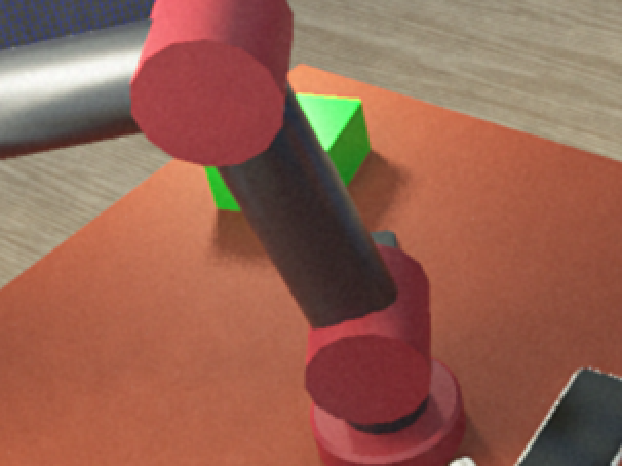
Comparing the phone at column 579, row 446 and the surface at column 245, row 140, the more distant object is the phone at column 579, row 446.
The actual distance between the surface at column 452, row 436 and the phone at column 579, row 446 is close to 97 millimetres.
The surface at column 602, row 282 has a depth from the camera of 1112 millimetres.
The camera sees the surface at column 452, row 436 at a depth of 980 millimetres.
